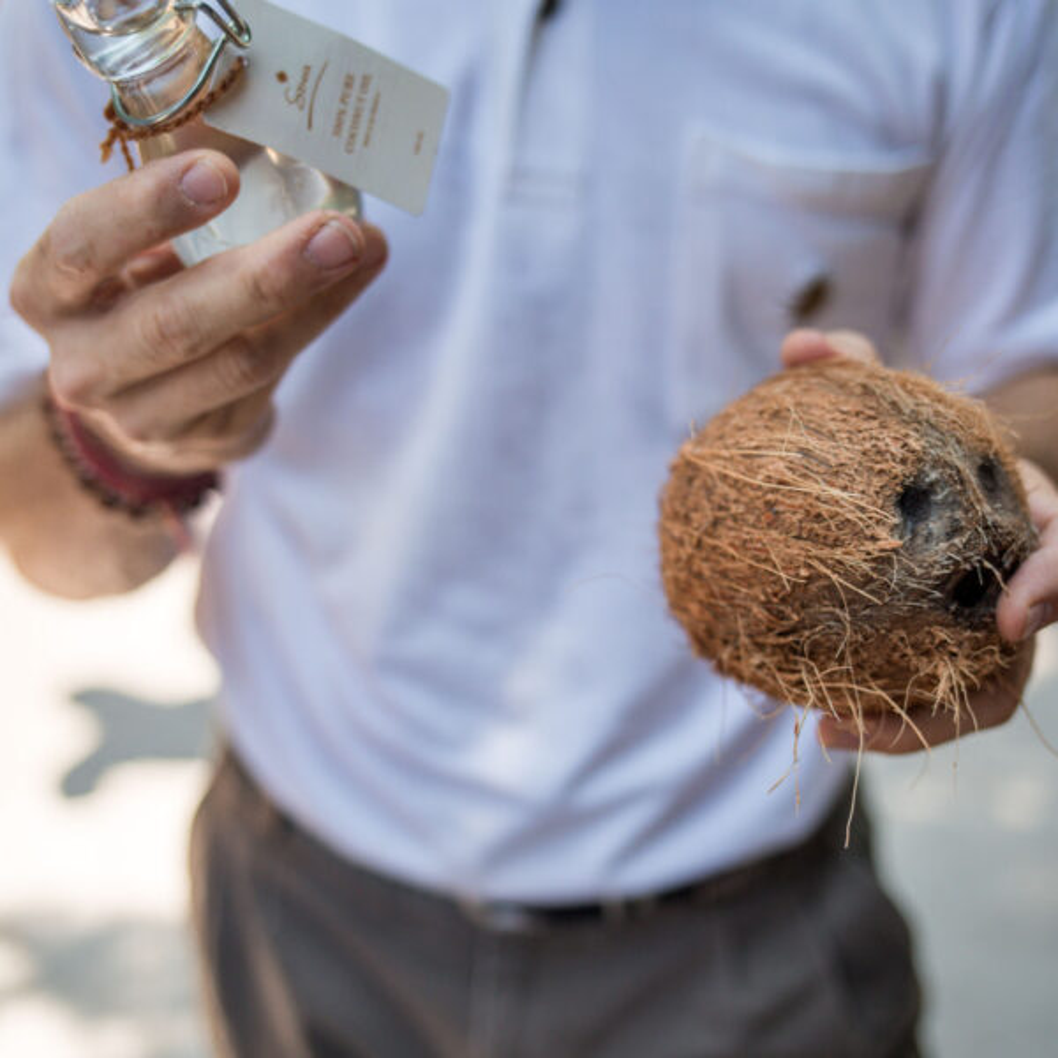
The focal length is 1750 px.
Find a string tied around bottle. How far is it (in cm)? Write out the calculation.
Location: (170, 124)
Edge pixels: (99, 150), (245, 67)
Size in the image = √((245 − 99)² + (150 − 67)²) = 168 px
Actual size ≈ 5.2 cm
Distance from the camera = focal length × actual size / size in the image = 1750 × 5.2 / 168 = 54.2 cm
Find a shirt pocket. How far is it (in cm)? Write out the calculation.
Location: (782, 260)
Edge pixels: (672, 358), (905, 154)
Size in the image = √((905 − 672)² + (358 − 154)²) = 310 px
Actual size ≈ 12.6 cm
Distance from the camera = focal length × actual size / size in the image = 1750 × 12.6 / 310 = 71.1 cm
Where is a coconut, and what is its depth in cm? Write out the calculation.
Location: (847, 540)
Edge pixels: (663, 494), (1005, 579)
Size in the image = √((1005 − 663)² + (579 − 494)²) = 352 px
Actual size ≈ 12.2 cm
Distance from the camera = focal length × actual size / size in the image = 1750 × 12.2 / 352 = 60.7 cm
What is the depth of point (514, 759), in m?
0.750
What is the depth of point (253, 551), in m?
0.789
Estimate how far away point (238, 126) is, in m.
0.534
